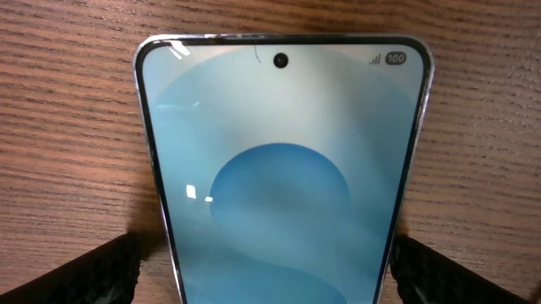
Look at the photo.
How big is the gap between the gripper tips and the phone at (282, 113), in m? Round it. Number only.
0.05

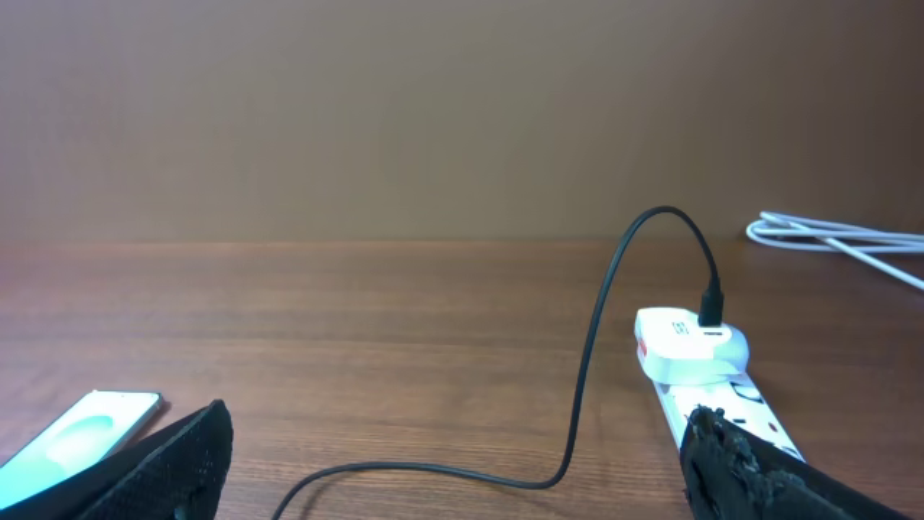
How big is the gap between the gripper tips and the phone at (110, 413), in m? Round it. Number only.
0.38

